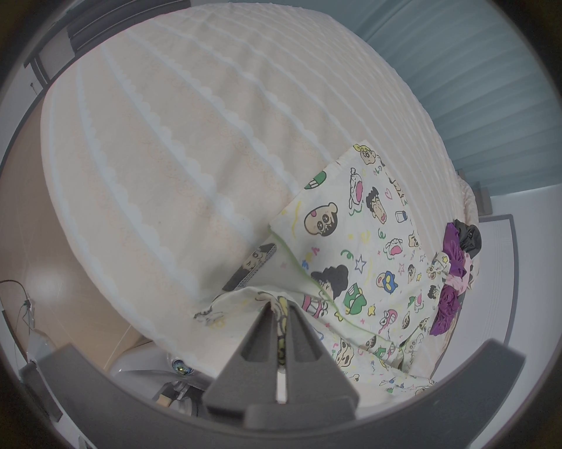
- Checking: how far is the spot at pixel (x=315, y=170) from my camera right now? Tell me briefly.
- I'd estimate 19.4 cm.
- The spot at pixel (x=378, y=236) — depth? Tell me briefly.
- The camera is 21.8 cm from the spot at pixel (x=378, y=236).
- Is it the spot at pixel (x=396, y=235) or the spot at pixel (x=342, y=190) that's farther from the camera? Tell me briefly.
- The farther one is the spot at pixel (x=396, y=235).
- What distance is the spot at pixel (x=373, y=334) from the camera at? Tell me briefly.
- Approximately 20.2 cm.
